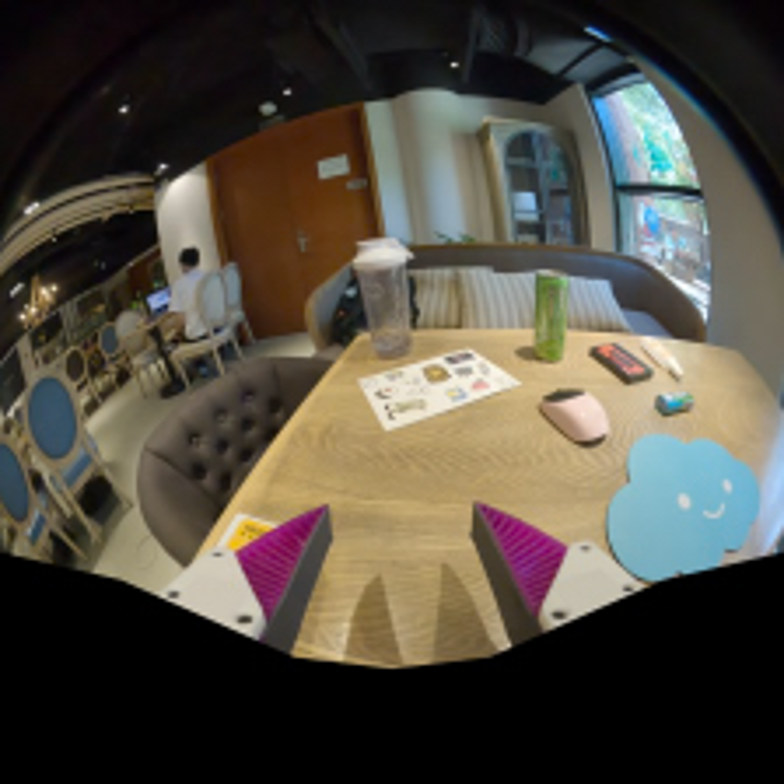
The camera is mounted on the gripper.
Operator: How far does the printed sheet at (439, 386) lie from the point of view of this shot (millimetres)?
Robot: 460
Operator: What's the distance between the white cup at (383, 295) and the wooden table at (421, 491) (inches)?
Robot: 13.4
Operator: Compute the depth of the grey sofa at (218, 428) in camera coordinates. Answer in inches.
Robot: 25.3
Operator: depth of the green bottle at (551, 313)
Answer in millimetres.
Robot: 438
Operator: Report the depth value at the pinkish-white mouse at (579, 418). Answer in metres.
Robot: 0.313
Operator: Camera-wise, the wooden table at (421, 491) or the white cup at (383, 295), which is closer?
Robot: wooden table
